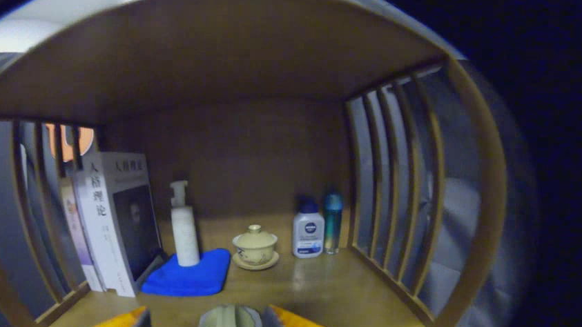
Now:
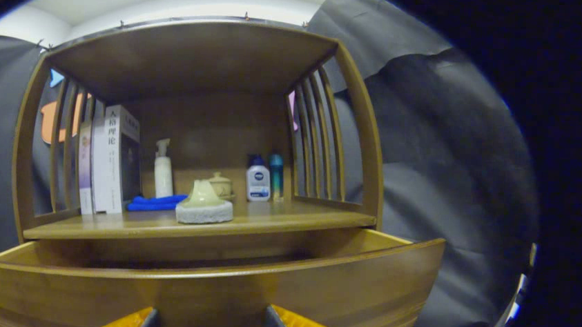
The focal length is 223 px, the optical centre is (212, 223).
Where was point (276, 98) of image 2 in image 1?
[334, 106]
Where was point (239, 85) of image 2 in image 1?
[279, 91]
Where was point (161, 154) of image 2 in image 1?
[179, 201]
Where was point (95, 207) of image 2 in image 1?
[105, 285]
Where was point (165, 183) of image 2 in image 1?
[187, 244]
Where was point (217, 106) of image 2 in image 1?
[250, 123]
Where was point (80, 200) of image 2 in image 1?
[85, 276]
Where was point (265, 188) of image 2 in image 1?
[317, 242]
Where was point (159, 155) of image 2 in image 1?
[176, 204]
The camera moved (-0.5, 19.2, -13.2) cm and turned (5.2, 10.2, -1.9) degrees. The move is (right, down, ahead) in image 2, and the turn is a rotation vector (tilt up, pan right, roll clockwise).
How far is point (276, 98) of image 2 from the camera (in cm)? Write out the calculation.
Same point in image 1: (334, 106)
Lens distortion: too large to triangulate
Estimated depth ≈ 53.7 cm
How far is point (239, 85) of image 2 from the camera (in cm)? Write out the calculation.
Same point in image 1: (279, 91)
Lens distortion: too large to triangulate
Estimated depth ≈ 47.9 cm
